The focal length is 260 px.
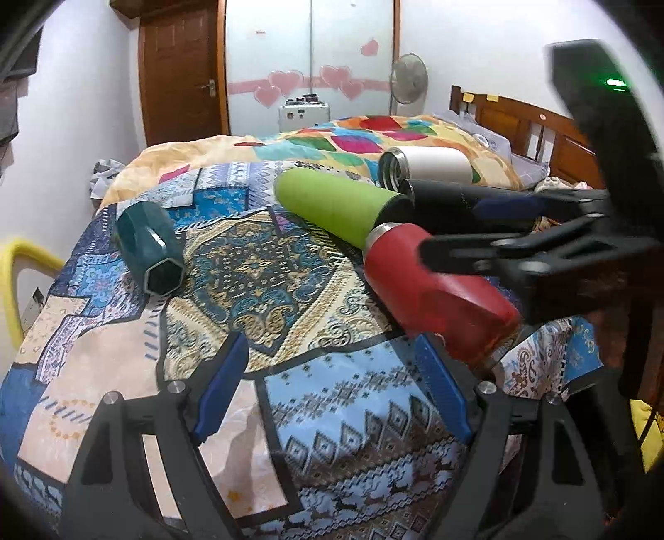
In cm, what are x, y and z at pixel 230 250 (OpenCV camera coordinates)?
(-11.2, -1.8, 26.3)

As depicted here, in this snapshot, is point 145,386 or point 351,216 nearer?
point 145,386

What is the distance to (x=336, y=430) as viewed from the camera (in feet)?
0.376

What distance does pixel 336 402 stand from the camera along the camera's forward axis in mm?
129

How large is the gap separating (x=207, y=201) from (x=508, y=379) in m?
0.546

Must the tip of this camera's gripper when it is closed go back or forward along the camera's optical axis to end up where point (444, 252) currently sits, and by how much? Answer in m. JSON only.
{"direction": "back", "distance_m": 0.021}

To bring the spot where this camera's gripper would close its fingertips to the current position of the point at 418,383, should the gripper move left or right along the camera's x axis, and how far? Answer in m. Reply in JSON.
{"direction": "right", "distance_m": 0.053}

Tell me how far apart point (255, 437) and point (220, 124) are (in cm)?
216.3

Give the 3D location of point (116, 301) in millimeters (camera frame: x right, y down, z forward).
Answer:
(-225, 35, 193)

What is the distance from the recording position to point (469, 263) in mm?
94

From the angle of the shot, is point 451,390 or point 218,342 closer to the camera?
point 451,390

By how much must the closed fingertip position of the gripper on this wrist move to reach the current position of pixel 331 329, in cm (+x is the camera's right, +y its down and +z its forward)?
(-0.1, 0.9, 4.7)

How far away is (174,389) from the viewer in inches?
2.56

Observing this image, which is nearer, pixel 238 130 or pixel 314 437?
pixel 314 437

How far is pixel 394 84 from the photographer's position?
1428 millimetres

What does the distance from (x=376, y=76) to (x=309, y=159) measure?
76.64 inches

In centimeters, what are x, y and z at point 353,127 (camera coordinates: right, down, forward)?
(9.0, -61.4, 100.4)

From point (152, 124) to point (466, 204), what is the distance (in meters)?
2.883

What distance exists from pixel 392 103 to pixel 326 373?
88.63 inches

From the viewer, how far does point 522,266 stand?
0.232 feet

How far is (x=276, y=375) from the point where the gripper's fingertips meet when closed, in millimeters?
51

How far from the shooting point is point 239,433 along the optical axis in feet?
0.362

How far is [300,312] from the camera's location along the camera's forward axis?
0.190 metres

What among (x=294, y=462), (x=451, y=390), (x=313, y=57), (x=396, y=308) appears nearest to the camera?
(x=451, y=390)

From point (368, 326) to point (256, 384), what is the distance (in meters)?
0.088

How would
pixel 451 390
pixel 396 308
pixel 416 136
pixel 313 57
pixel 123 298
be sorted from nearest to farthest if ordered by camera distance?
1. pixel 451 390
2. pixel 396 308
3. pixel 123 298
4. pixel 416 136
5. pixel 313 57

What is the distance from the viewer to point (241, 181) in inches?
19.19
